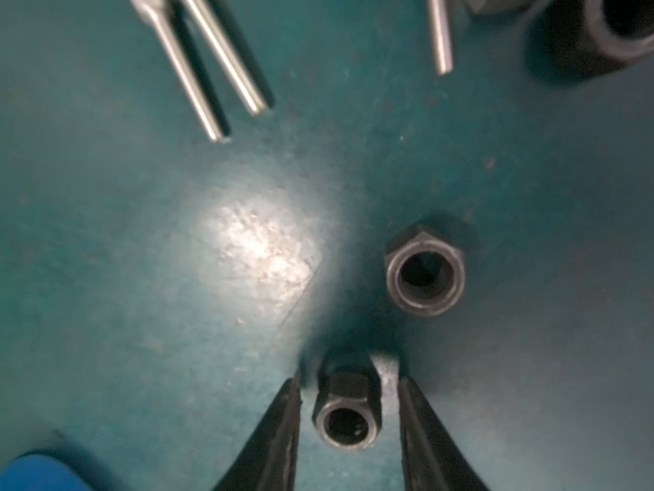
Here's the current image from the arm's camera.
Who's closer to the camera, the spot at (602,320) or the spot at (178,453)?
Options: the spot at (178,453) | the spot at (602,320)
the spot at (602,320)
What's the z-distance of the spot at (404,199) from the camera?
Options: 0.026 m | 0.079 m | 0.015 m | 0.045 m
0.079 m
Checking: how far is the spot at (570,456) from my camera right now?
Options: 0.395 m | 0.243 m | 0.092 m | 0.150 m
0.092 m
